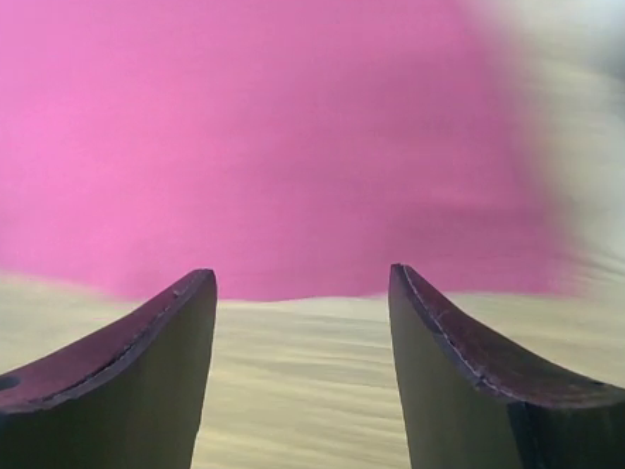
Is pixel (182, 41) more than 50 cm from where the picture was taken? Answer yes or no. No.
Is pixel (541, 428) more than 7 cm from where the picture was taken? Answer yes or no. No.
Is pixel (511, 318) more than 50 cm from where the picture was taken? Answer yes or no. No.
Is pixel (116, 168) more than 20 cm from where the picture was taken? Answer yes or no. Yes.
